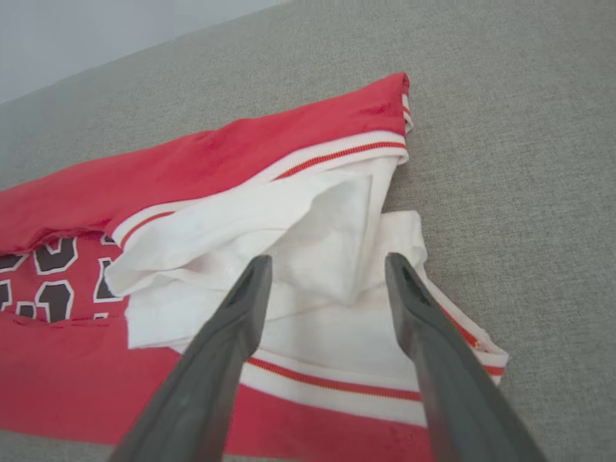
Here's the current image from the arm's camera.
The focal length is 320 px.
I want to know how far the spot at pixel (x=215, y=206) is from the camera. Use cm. The camera is 14.3 centimeters from the spot at pixel (x=215, y=206).
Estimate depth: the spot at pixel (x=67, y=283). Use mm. Estimated at 198 millimeters.
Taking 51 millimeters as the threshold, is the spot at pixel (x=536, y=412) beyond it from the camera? Yes.
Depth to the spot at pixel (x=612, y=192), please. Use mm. Looks like 131 millimeters.
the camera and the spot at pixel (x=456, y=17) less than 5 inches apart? No.
